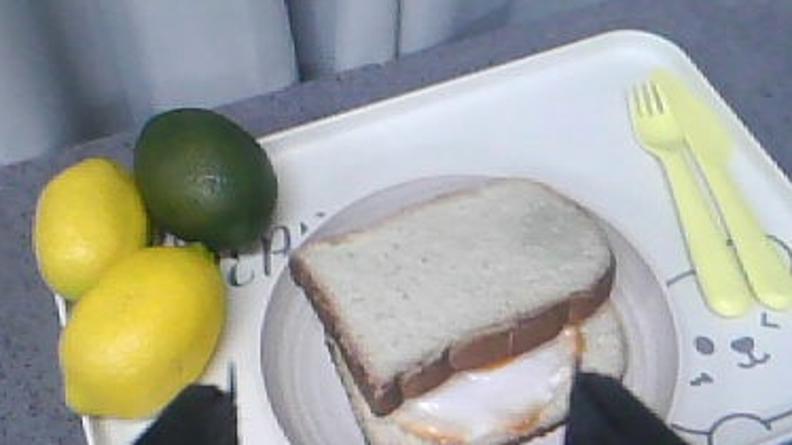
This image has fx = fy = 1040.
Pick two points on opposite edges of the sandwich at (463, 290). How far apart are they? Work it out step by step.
True size ≈ 12.9 cm
Endpoints: (426, 201), (526, 440)
Size in the image = √((526 − 426)² + (440 − 201)²) = 259 px
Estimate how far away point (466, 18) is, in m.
0.66
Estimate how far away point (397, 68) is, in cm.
63.0
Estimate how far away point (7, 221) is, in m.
0.57
